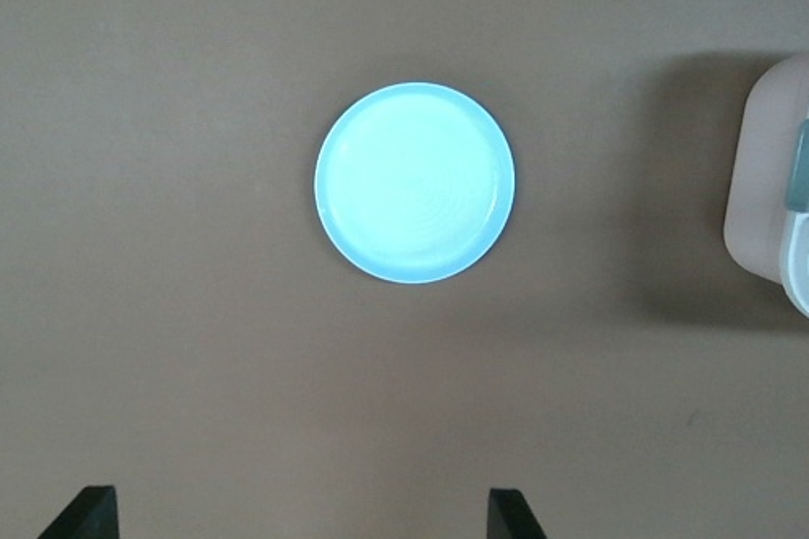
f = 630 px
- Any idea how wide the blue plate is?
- 18.4cm
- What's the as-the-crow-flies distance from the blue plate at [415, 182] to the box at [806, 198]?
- 30.4cm
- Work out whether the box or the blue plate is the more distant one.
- The blue plate
